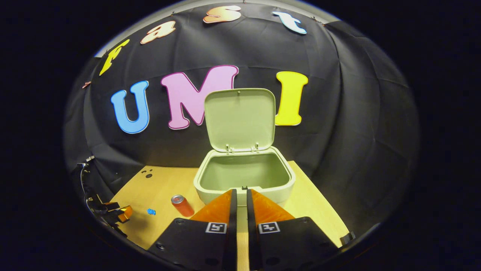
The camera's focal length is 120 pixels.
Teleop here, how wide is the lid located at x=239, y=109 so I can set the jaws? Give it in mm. I'd say 188 millimetres.
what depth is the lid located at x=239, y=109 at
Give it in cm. Looks like 30.6 centimetres.
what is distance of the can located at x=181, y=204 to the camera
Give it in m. Its depth is about 0.340 metres.
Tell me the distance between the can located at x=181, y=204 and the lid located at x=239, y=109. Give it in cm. Straight line: 41.4 centimetres.
